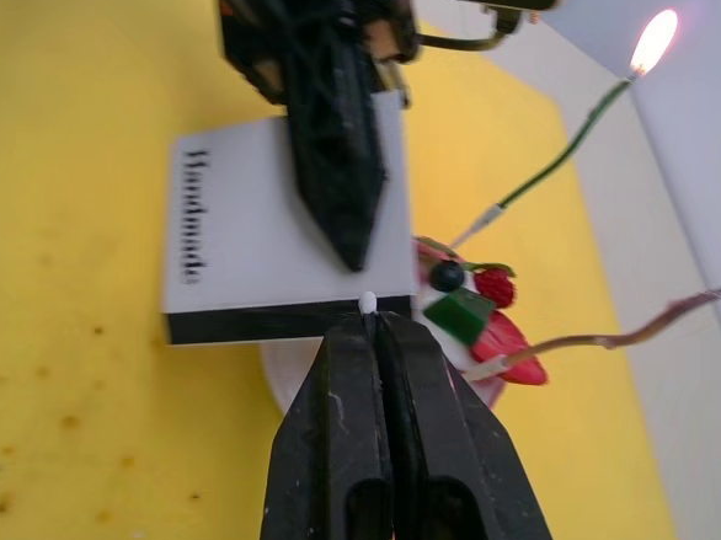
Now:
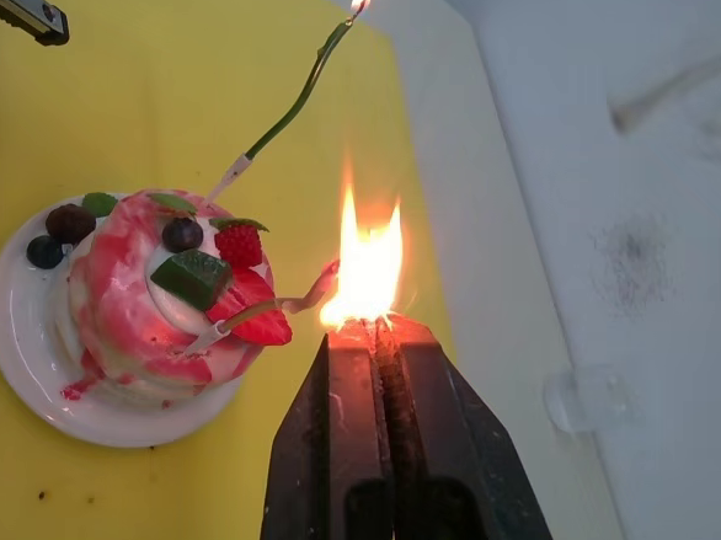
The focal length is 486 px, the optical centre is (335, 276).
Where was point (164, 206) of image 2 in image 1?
[422, 249]
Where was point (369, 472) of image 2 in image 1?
on the gripper
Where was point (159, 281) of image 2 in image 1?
[432, 316]
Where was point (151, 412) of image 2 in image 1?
hidden
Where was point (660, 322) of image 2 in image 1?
out of view
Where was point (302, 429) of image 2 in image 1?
on the gripper
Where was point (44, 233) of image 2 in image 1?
hidden
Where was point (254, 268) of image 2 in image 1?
[502, 310]
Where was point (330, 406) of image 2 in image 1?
on the gripper
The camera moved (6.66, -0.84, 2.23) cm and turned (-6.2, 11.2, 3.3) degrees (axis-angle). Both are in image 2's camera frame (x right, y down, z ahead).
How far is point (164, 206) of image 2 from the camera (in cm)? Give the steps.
In image 1: (422, 249)
Lens distortion: small
Without the rotation = (422, 249) rotated by (6.2, -11.2, -3.3) degrees = (323, 194)
Parallax in x = 323 − 164 = 159 px
Pixels from centre = 323 − 335 = -12 px
Depth = (focal length × move right − pixels from centre × move ahead) / parallax = (486 × 6.66 − (-12) × 2.23) / 159 = (3236.76 − (-26.76)) / 159 = 3263.52 / 159 = 20.5 cm
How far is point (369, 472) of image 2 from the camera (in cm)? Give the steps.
In image 1: it moves with the camera, so can't triangulate
Depth ≈ 6.0 cm
